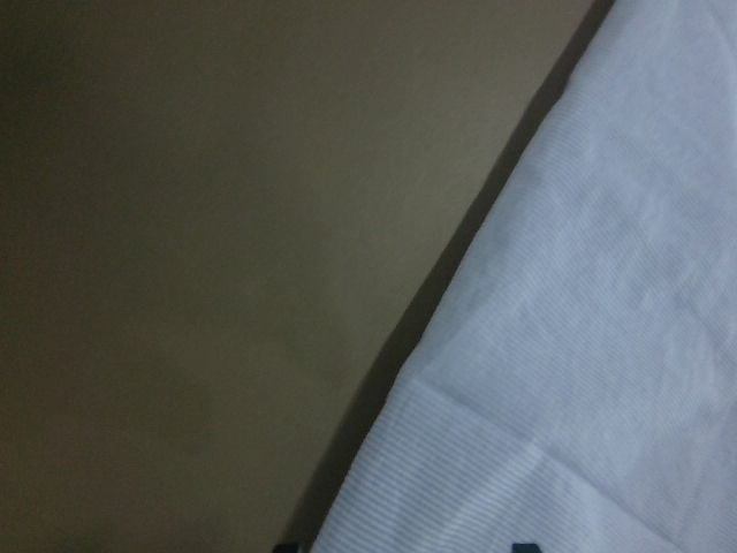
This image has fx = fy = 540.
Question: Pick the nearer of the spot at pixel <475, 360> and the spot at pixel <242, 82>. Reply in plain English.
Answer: the spot at pixel <242, 82>

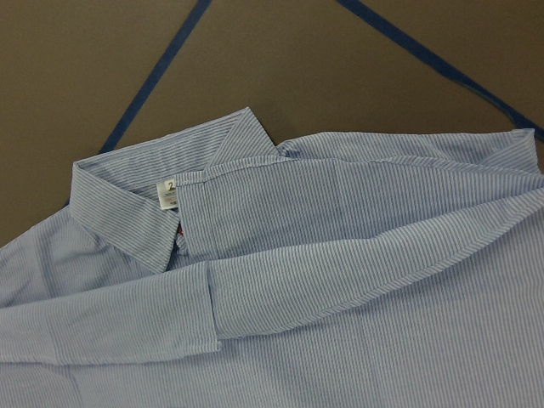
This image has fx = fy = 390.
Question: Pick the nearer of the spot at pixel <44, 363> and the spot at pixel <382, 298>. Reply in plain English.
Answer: the spot at pixel <382, 298>

